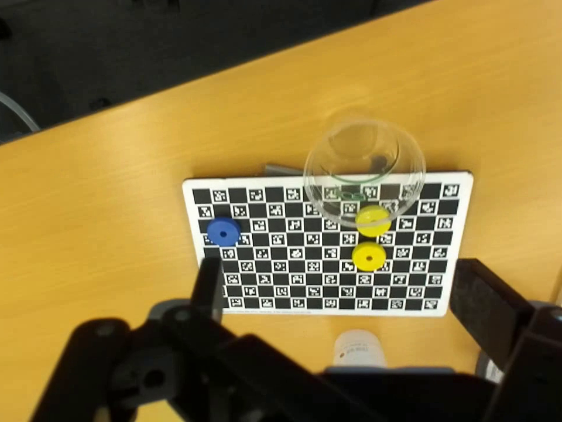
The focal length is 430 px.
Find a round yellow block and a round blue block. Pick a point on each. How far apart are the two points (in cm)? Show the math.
Round yellow block: pixel (369, 254), depth ≈ 47.7 cm
Round blue block: pixel (223, 229), depth ≈ 48.5 cm
Gap across the image ≈ 16.5 cm
Depth gap = 48.5 - 47.7 = 0.8 cm
Total distance = √(gap across the image² + depth gap²) = √(16.5² + 0.8²) = 16.5 cm
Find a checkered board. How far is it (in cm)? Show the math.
Pixel: (291, 274)
Edges: (195, 250), (459, 243)
Span in pixels = √((459 - 195)² + (250 - 243)²) = 264 px
Actual span ≈ 29.9 cm
Distance = focal length × actual span / span in pixels = 430 × 29.9 / 264 = 48.7 cm
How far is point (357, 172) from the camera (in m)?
0.451
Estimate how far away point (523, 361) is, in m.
0.089
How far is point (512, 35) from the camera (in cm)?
37.9
